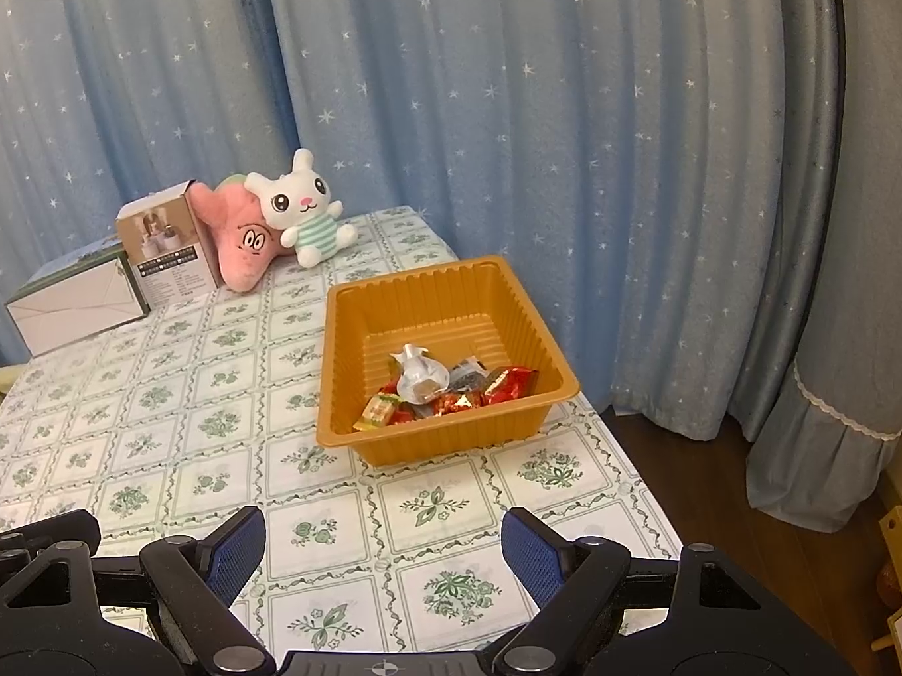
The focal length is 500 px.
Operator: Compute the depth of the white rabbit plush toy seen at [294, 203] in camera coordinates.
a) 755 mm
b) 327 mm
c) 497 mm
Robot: a)
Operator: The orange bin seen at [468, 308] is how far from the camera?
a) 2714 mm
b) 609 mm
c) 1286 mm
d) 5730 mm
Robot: b)
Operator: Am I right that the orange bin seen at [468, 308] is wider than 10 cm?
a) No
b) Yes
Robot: b)
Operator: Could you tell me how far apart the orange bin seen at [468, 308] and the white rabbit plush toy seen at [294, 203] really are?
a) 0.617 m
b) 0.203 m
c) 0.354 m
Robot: c)
